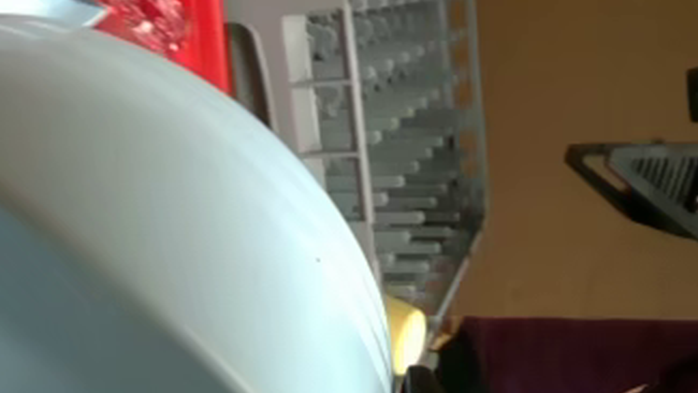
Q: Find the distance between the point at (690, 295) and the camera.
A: 104.1 centimeters
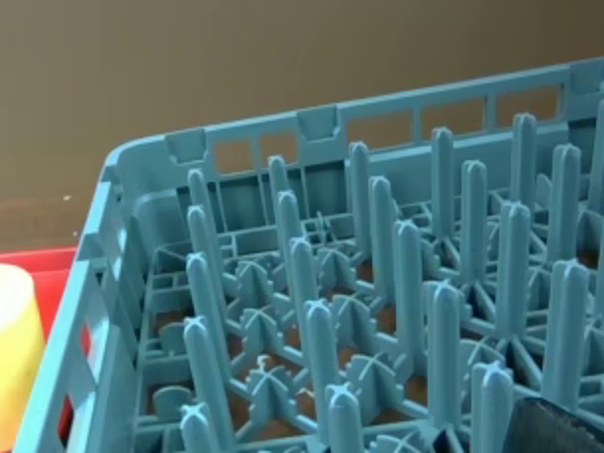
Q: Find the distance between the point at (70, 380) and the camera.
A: 25.1 centimeters
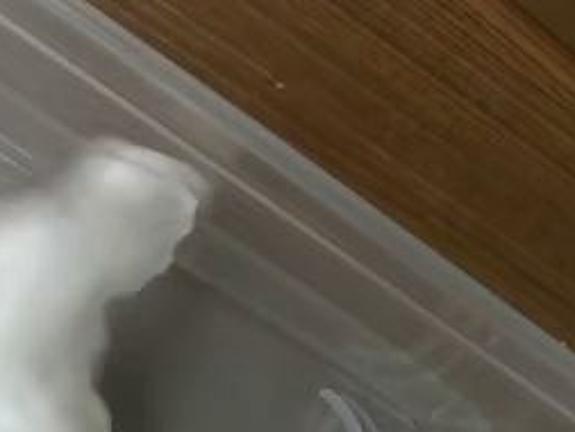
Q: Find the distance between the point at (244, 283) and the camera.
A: 21.8 centimeters
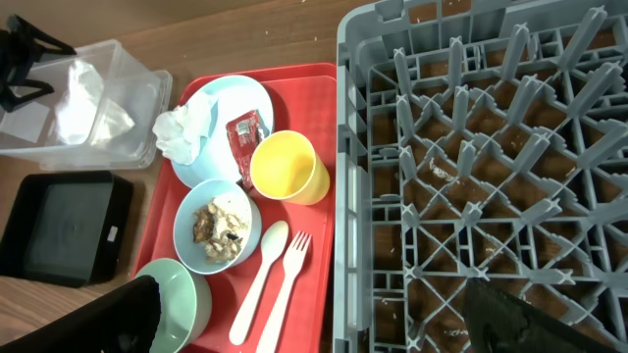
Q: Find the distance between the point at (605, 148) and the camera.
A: 25.5 centimeters
